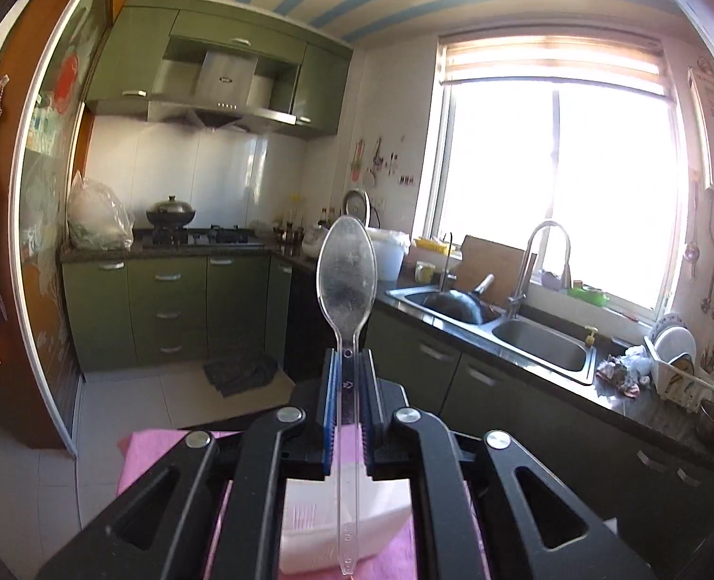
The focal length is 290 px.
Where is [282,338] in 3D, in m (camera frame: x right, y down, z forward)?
(-0.445, 0.293, 1.691)

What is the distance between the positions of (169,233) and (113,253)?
44.0cm

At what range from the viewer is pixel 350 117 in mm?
1854

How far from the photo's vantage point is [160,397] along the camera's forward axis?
1.28 metres

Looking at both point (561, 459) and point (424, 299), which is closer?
point (561, 459)

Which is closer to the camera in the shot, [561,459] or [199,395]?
[561,459]

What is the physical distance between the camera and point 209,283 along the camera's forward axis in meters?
1.50

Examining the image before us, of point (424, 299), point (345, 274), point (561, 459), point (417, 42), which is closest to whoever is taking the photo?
point (345, 274)

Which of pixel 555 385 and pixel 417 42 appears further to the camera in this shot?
pixel 417 42

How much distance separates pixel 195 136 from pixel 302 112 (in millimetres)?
770

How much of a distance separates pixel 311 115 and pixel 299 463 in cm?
209.4

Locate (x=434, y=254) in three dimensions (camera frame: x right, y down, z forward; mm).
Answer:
(404, -182, 1477)

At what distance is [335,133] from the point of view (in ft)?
6.28

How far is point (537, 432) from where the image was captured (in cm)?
61.1

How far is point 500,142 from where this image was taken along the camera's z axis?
1266mm

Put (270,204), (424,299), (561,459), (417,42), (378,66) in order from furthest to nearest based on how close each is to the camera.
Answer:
1. (270,204)
2. (378,66)
3. (417,42)
4. (424,299)
5. (561,459)

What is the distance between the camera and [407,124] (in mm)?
1553

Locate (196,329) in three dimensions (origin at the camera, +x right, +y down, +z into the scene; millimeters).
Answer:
(-949, 239, 1533)

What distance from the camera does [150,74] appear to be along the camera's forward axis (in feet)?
3.19

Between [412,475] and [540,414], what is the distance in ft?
2.53

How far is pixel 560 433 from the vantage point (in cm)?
55.9

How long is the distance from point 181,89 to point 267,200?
1.13 metres

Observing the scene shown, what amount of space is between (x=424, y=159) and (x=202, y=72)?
147.1 cm
